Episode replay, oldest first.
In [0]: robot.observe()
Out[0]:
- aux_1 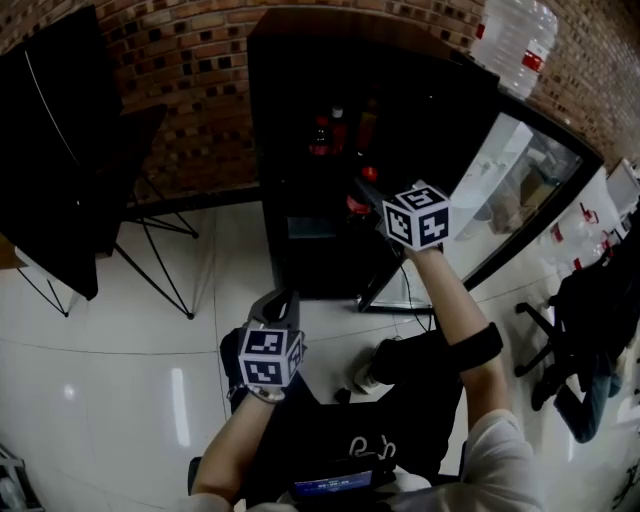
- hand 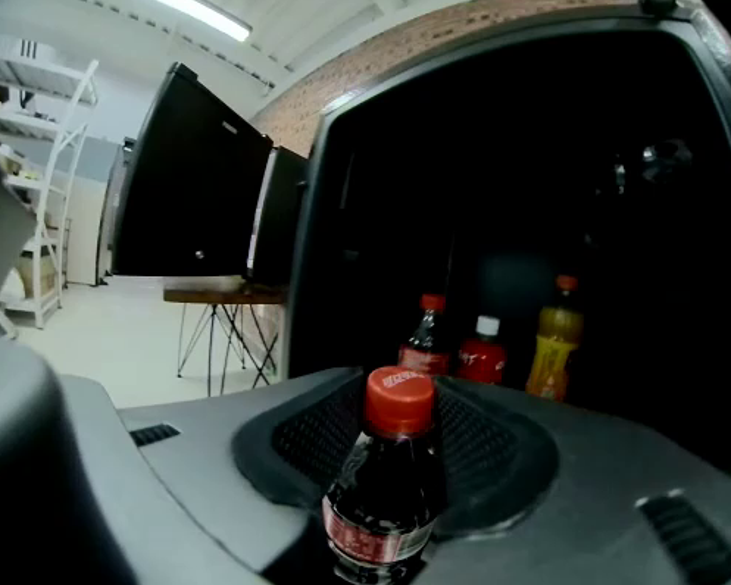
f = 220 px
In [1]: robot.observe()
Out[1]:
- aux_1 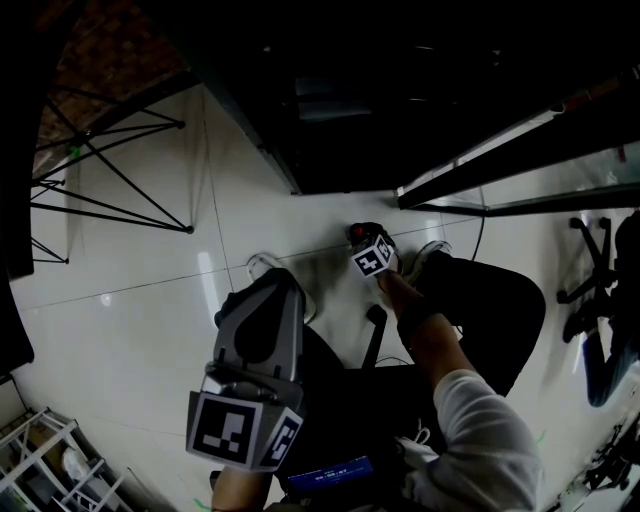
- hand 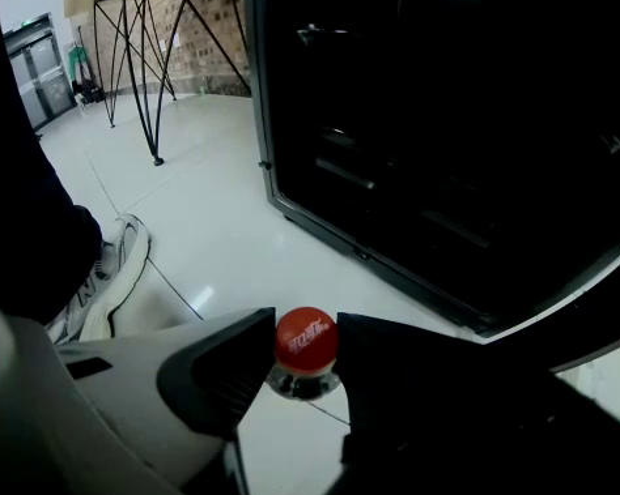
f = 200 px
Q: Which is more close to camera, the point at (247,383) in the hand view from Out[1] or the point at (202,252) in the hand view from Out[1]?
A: The point at (247,383) in the hand view from Out[1].
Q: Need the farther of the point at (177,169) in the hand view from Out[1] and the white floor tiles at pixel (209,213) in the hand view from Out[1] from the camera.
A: The point at (177,169) in the hand view from Out[1].
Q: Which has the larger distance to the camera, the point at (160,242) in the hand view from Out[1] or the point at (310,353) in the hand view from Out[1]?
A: The point at (160,242) in the hand view from Out[1].
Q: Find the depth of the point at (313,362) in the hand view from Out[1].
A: Approximately 95 mm.
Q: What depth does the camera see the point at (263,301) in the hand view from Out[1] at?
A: Approximately 275 mm.
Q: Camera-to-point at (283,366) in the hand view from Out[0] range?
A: Approximately 266 mm.
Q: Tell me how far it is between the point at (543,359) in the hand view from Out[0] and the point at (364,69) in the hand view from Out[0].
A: Approximately 1668 mm.
